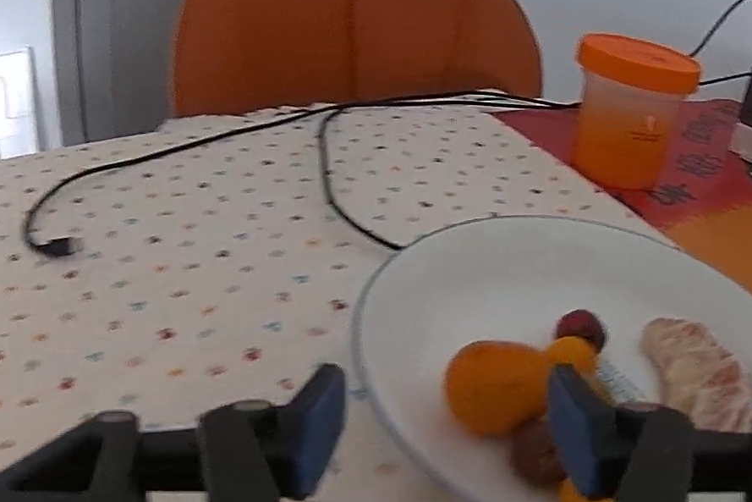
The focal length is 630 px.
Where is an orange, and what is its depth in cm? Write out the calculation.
Pixel: (491, 380)
Endpoints: (497, 341), (497, 436)
Size in pixels = 436 − 341 = 95 px
True size ≈ 3.7 cm
Distance from the camera = focal length × true size ÷ size in pixels = 630 × 3.7 ÷ 95 = 24.5 cm
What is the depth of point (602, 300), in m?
0.328
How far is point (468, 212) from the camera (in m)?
0.425
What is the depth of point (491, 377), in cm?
23.1
